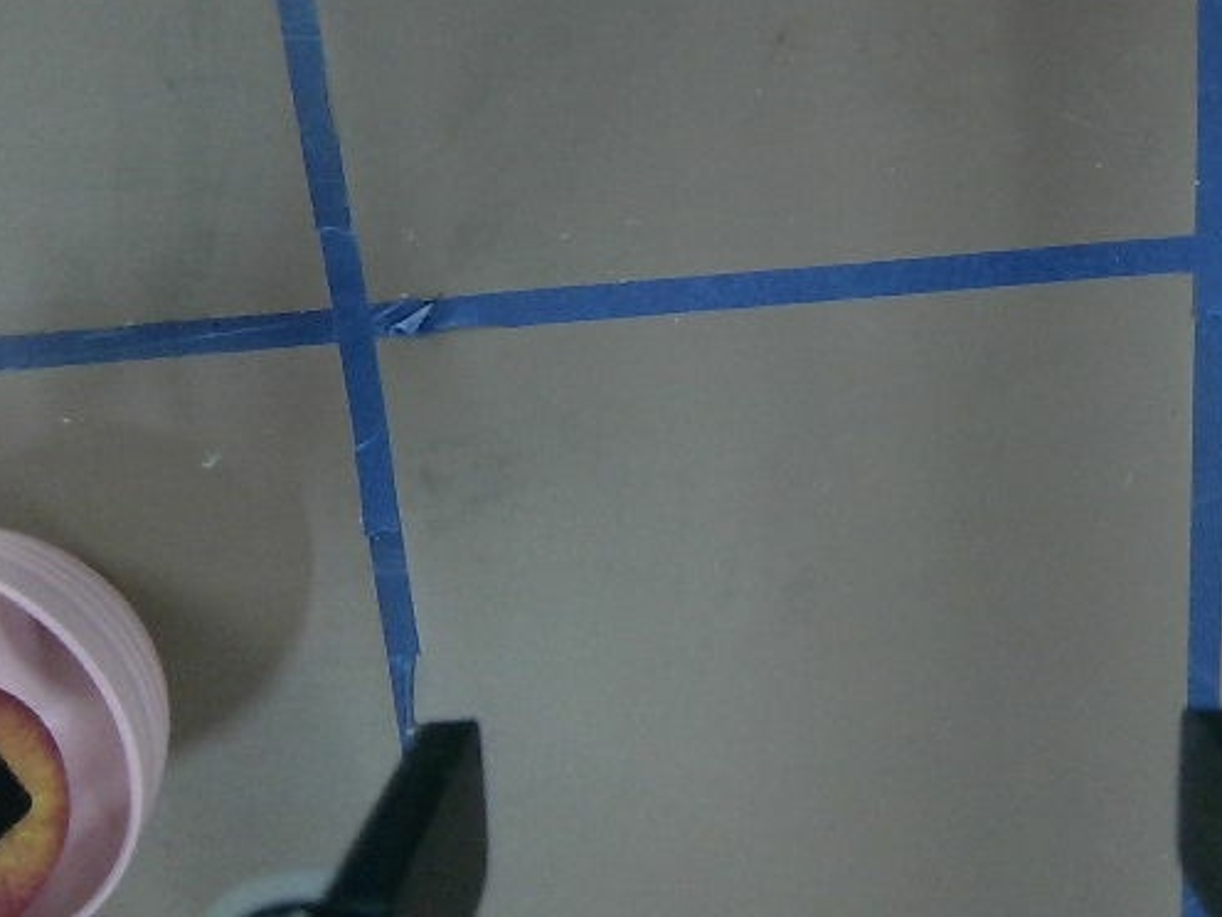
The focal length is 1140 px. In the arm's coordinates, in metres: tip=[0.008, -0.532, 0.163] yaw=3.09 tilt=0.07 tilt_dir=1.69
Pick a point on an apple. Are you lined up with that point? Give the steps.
Apple: pixel (13, 868)
Where the gripper would land: (779, 439)
Gap right in the picture ≈ -0.186 m
Gap up in the picture ≈ -0.082 m
Picture right, in the arm's axes = (cos(yaw), sin(yaw)) = (cos(3.09), sin(3.09)) = (-0.999, 0.052)
Picture up, in the arm's axes = (-sin(yaw), cos(yaw)) = (-0.052, -0.999)
Move = gap right * picture right + gap up * picture up = -0.186 * (-0.999, 0.052) + (-0.082) * (-0.052, -0.999) = (0.190, 0.072) m
Goal = tip + move = (0.008, -0.532) + (0.190, 0.072) = (0.198, -0.460) m
Length of the move = sqrt(0.190^2 + 0.072^2) = 0.203 m
Lined up (within 0.02 m)? 0.203 >= 0.02, so no
